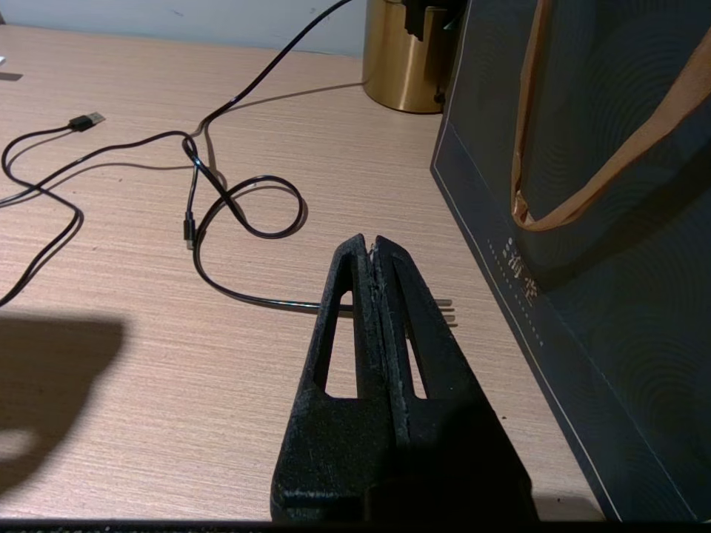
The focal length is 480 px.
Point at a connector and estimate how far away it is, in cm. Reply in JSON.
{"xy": [188, 219], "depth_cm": 38.1}
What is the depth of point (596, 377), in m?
0.262
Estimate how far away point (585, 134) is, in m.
0.237
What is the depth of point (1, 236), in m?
0.380
